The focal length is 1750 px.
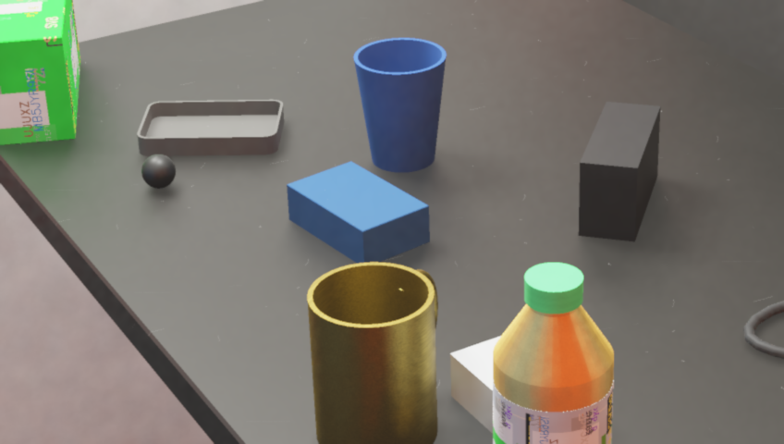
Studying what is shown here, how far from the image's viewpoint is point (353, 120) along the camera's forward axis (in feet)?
4.698

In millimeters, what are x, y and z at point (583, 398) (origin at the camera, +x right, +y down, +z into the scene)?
(98, 90, 898)

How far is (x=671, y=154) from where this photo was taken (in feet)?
4.457

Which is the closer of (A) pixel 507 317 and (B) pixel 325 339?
(B) pixel 325 339

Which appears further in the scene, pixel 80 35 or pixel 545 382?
pixel 80 35

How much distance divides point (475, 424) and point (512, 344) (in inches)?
6.13

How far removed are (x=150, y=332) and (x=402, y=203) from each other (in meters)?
0.206

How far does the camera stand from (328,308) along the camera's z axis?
1030 mm

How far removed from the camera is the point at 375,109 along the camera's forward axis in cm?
132.1

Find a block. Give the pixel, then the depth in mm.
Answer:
[618,171], 1216 mm

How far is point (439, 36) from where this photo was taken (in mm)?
1584

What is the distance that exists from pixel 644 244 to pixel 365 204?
0.199 metres

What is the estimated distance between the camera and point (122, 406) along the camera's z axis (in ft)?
6.644

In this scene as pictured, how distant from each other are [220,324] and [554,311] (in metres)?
0.334

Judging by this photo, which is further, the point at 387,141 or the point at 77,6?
the point at 77,6

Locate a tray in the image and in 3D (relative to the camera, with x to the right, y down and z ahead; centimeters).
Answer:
(211,128), at (-14.7, -7.6, 142.2)

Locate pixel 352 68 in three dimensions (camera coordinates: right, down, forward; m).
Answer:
(-0.034, -0.133, 1.526)

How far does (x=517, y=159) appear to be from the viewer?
1359 mm

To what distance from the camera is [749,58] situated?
1.745 m
